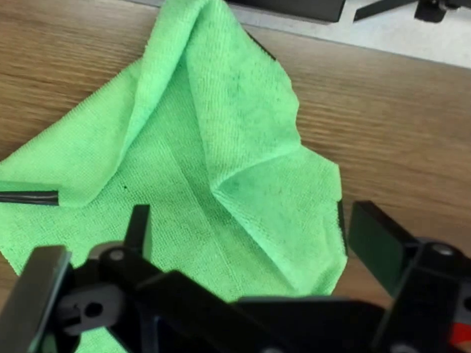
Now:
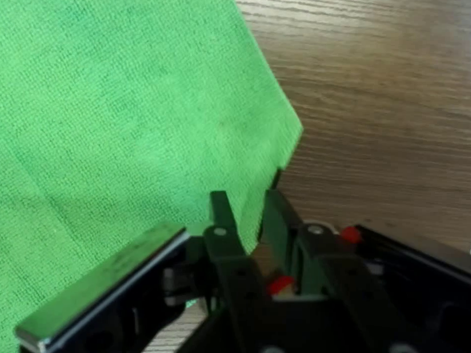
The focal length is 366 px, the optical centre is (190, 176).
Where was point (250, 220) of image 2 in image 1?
hidden
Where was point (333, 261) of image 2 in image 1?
on the gripper
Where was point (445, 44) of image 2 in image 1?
out of view
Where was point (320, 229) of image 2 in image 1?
on the gripper
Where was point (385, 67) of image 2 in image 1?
out of view
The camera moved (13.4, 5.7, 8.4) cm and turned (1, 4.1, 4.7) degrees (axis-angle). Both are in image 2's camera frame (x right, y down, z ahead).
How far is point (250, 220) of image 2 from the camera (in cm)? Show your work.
In image 1: hidden, so can't triangulate
Estimated depth ≈ 22.6 cm
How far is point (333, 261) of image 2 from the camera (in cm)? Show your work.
In image 1: it moves with the camera, so can't triangulate
Estimated depth ≈ 10.1 cm
